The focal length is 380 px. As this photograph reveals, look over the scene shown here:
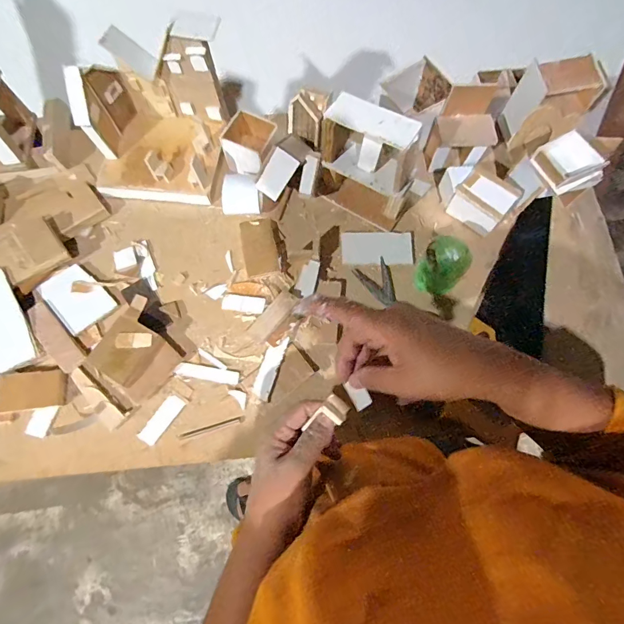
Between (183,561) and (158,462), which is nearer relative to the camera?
(158,462)

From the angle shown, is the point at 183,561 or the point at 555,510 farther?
the point at 183,561

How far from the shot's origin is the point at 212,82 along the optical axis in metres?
0.535

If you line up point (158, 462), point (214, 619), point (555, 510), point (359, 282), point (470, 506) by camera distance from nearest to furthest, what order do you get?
point (555, 510) → point (470, 506) → point (214, 619) → point (158, 462) → point (359, 282)

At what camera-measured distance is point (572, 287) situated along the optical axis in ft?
1.730

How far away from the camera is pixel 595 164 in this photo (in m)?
0.490

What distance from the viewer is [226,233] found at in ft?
1.830

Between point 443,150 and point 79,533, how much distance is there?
57.36 inches

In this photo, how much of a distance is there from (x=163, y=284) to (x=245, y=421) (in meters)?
0.226

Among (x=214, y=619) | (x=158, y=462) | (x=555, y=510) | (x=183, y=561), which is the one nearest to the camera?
(x=555, y=510)

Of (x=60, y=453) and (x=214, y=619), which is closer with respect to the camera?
(x=214, y=619)

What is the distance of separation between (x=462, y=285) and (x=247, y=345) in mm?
303

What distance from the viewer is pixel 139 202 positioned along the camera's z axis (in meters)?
0.581

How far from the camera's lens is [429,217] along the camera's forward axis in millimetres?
567

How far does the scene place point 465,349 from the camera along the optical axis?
28.3 centimetres

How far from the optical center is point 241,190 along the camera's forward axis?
0.536m

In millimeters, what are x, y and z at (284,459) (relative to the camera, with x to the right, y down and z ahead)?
(-24, 128, 330)

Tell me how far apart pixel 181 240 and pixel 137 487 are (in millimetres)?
1008

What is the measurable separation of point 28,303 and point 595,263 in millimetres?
789

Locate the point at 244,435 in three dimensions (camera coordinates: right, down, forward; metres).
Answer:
(-0.082, 0.152, 0.466)

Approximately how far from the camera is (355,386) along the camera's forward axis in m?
0.337

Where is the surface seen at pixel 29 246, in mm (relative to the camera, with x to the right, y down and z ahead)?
(-376, -87, 506)

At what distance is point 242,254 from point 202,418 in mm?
230
